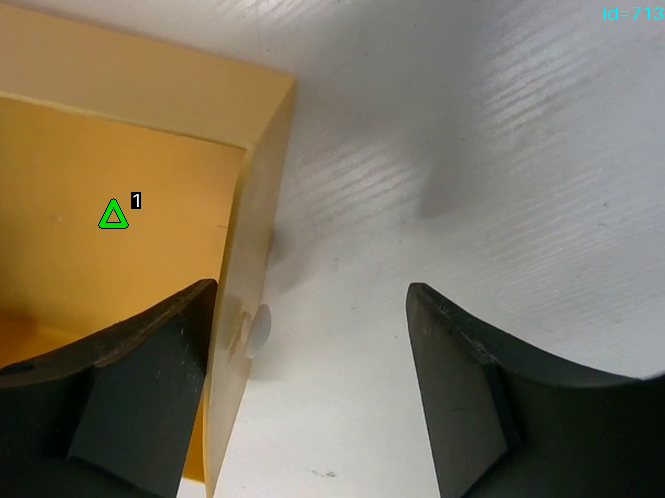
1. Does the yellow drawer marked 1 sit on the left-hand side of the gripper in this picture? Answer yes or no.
yes
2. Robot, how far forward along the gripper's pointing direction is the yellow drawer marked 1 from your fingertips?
~0.043 meters
